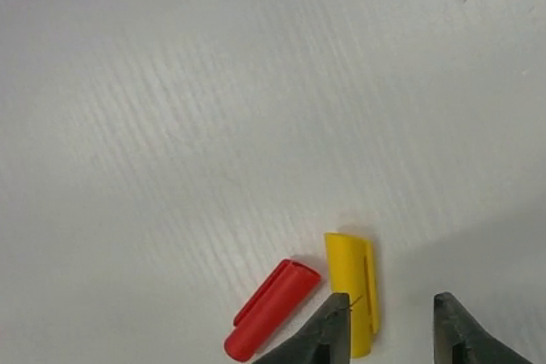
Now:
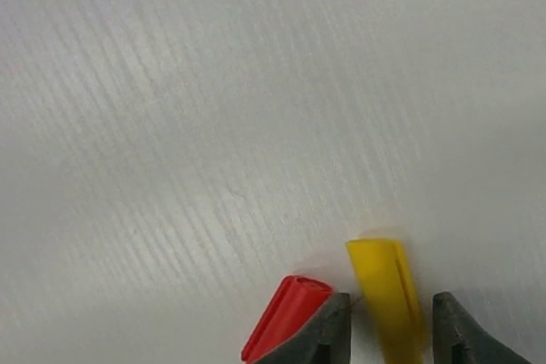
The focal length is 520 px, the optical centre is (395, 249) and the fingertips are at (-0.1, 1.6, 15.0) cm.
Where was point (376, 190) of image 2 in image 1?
[353, 189]
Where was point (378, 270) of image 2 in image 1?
[347, 261]
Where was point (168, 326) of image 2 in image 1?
[172, 296]
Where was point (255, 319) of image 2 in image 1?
[248, 292]
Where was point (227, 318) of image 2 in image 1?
[223, 289]
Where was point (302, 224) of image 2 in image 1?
[290, 215]
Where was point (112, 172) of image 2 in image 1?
[132, 164]
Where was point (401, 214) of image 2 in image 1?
[373, 211]
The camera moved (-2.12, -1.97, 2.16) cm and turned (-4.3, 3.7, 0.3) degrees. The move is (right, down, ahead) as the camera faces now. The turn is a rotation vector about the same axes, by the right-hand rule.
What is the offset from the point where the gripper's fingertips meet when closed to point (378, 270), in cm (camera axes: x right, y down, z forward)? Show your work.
In image 1: (347, 261)
Lens distortion: small
Without the rotation = (347, 261) rotated by (4.3, -3.7, -0.3) degrees = (313, 222)
Parallax in x = 313 − 378 = -65 px
Pixels from centre = 313 − 395 = -82 px
Depth = (focal length × move right − pixels from centre × move ahead) / parallax = (520 × (-2.12) − (-82) × 2.16) / (-65) = (-1102.4 − (-177.12)) / (-65) = -925.28 / (-65) = 14.2 cm
Right of the camera = (x − centre x) × depth / focal length = (378 − 395) × 14.2 / 520 = -0.5 cm
Down from the camera = (y − centre y) × depth / focal length = (270 − 249) × 14.2 / 520 = 0.6 cm
From the fingertips = (right, down, depth) − fingertips = (-0.5, 0.6, 14.2) − (-0.1, 1.6, 15.0) = (-0.4, -1.0, -0.8) cm
Is that point where the fingertips would close? maybe
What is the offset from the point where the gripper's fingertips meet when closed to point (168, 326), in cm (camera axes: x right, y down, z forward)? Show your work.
In image 1: (172, 296)
Lens distortion: small
Without the rotation = (172, 296) rotated by (4.3, -3.7, -0.3) degrees = (132, 259)
Parallax in y = 259 − 326 = -67 px
Pixels from centre = 259 − 249 = 10 px
Depth = (focal length × move down − pixels from centre × move ahead) / parallax = (520 × (-1.97) − 10 × 2.16) / (-67) = (-1024.4 − 21.6) / (-67) = -1046 / (-67) = 15.6 cm
Right of the camera = (x − centre x) × depth / focal length = (168 − 395) × 15.6 / 520 = -6.8 cm
Down from the camera = (y − centre y) × depth / focal length = (326 − 249) × 15.6 / 520 = 2.3 cm
From the fingertips = (right, down, depth) − fingertips = (-6.8, 2.3, 15.6) − (-0.1, 1.6, 15.0) = (-6.7, 0.7, 0.6) cm
Is that point where the fingertips would close? no
